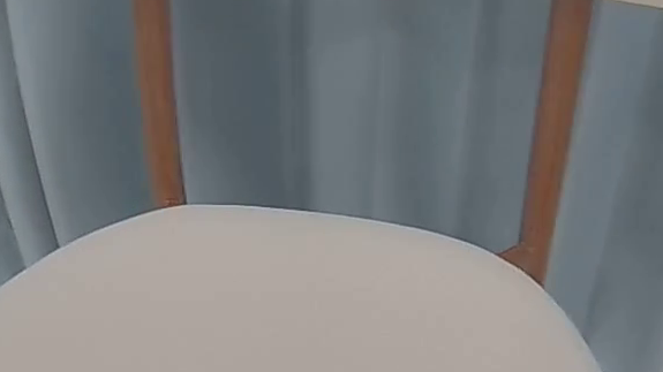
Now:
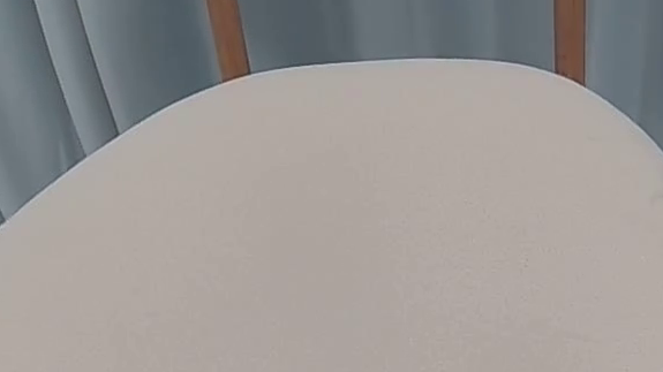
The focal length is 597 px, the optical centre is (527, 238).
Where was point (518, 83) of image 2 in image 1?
[470, 269]
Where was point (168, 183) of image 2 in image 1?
out of view
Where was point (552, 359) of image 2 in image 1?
out of view
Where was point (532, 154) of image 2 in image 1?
out of view
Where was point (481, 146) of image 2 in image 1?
out of view
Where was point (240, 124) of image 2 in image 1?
[148, 298]
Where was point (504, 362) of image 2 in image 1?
out of view
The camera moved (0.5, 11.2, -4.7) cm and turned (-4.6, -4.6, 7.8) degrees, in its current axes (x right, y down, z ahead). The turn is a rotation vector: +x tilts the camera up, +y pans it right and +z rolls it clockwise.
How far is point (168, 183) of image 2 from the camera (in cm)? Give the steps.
Same point in image 1: out of view, so can't triangulate
Depth by eye ≈ 31.3 cm
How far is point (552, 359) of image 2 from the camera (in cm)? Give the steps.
Same point in image 1: out of view, so can't triangulate
Depth by eye ≈ 21.0 cm
